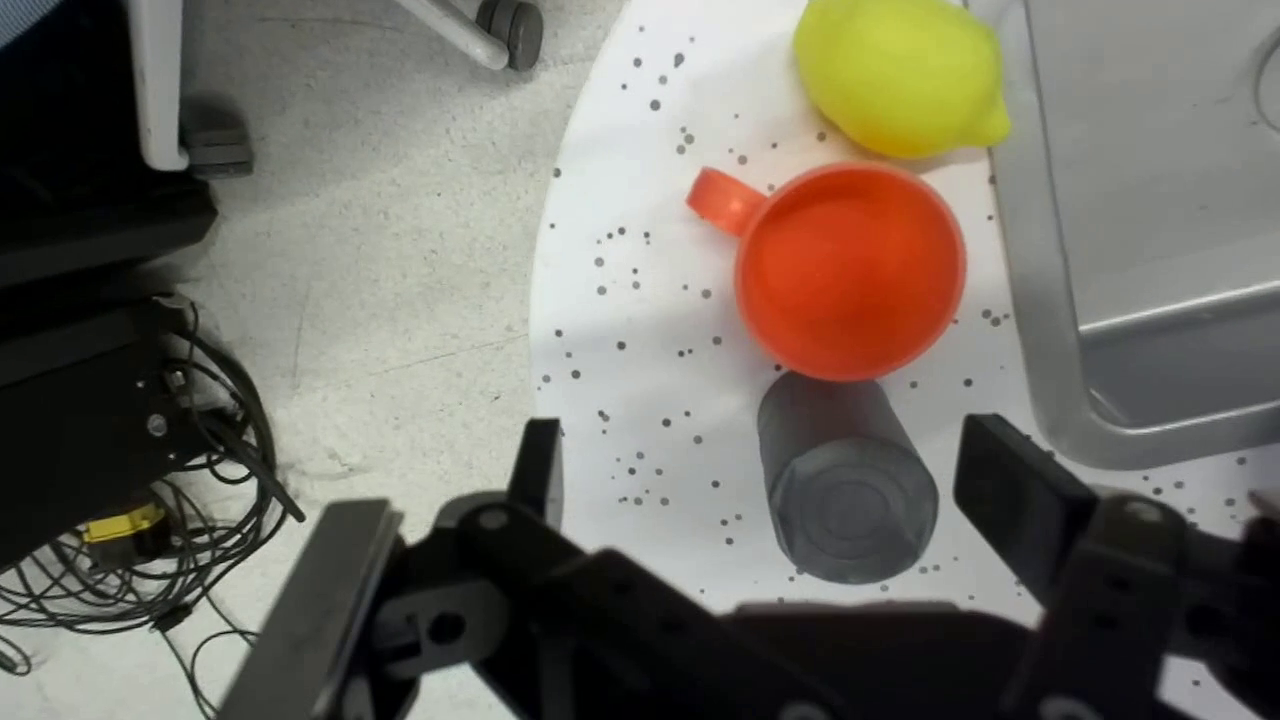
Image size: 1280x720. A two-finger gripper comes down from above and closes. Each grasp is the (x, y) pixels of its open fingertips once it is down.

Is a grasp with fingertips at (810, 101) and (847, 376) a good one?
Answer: No

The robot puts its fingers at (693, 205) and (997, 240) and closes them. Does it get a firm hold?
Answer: Yes

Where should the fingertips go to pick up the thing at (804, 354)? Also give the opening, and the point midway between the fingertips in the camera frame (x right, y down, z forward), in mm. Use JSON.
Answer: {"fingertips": [[709, 291], [971, 221]], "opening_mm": 76, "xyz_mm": [58, -30, 215]}

